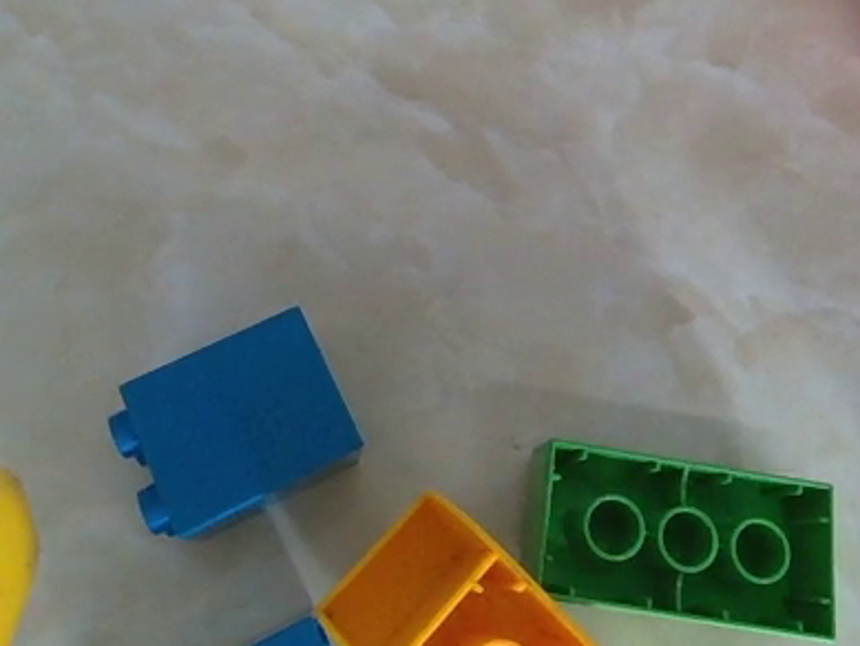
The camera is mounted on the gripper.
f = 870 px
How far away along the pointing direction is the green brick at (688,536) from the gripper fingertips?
7 cm.

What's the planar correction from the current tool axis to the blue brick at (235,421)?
Left by 4 cm, down by 4 cm.

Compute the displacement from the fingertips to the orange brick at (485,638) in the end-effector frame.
Right by 0 cm, down by 6 cm, forward by 3 cm.

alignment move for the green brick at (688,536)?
Right by 5 cm, down by 7 cm.

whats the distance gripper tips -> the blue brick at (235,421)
9 cm.

